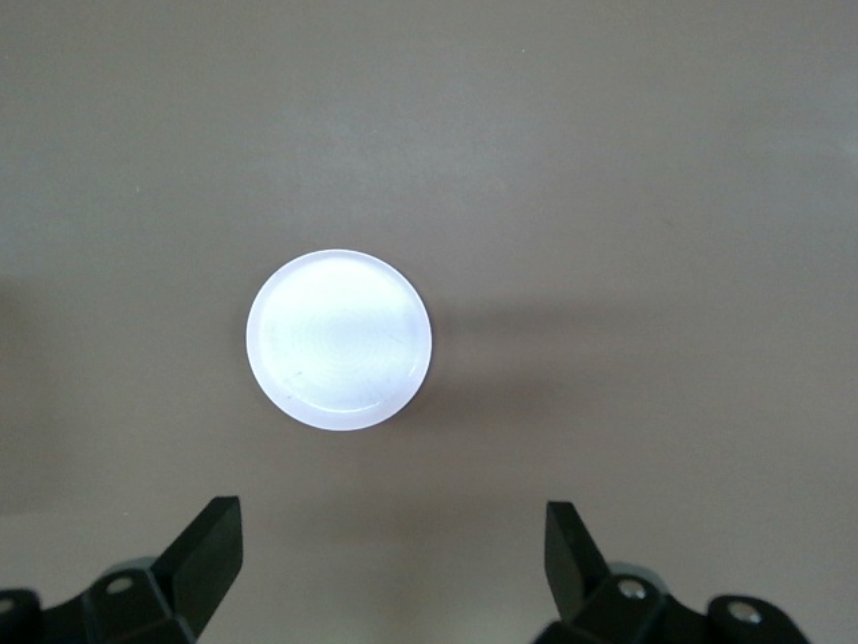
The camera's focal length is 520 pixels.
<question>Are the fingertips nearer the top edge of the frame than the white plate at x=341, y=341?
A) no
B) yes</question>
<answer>A</answer>
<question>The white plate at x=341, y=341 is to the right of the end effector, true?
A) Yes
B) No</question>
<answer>B</answer>
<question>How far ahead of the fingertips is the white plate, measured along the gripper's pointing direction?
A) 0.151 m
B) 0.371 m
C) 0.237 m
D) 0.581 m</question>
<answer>B</answer>
